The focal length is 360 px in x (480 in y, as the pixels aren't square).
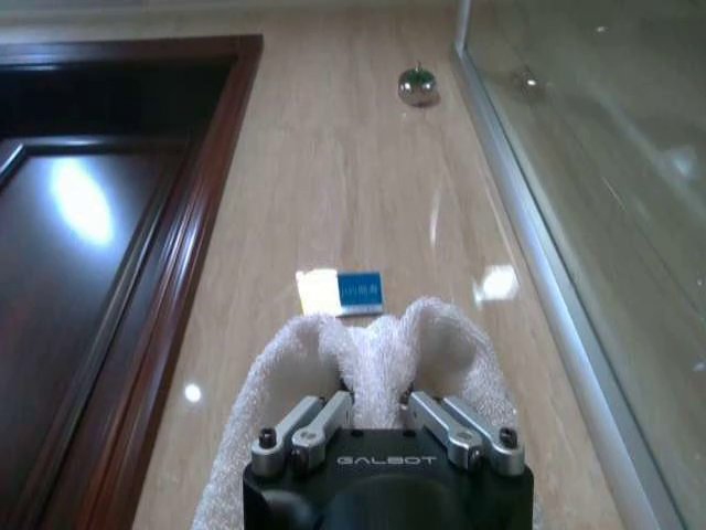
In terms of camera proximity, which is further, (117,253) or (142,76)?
(142,76)

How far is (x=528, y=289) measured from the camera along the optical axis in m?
0.547

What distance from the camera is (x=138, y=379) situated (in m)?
0.453

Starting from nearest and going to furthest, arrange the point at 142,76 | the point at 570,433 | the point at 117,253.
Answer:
1. the point at 570,433
2. the point at 117,253
3. the point at 142,76

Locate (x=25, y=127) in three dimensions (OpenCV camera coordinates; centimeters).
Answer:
(-91.3, -29.1, 97.7)

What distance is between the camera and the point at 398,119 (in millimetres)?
785

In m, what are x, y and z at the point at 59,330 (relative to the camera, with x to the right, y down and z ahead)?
(-0.537, 0.083, 0.635)

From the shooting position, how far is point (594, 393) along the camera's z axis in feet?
1.378

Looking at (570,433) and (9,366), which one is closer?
(570,433)

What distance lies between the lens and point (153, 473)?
399mm

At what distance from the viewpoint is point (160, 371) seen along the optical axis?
1.493 feet

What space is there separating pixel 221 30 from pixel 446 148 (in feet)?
2.412

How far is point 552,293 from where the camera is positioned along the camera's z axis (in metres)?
0.512

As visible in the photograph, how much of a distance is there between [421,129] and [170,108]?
26.93 inches

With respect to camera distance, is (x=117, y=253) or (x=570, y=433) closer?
(x=570, y=433)

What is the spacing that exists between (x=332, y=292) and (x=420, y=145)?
1.136 feet

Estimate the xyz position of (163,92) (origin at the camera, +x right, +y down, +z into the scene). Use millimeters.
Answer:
(-520, -355, 951)

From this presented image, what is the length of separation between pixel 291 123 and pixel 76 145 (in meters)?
0.611

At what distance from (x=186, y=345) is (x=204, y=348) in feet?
0.082

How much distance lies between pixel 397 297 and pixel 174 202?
1.781 feet

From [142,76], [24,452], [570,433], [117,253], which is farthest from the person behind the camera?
[142,76]

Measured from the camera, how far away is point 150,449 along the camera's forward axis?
40.7cm

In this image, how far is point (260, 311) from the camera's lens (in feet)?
1.748
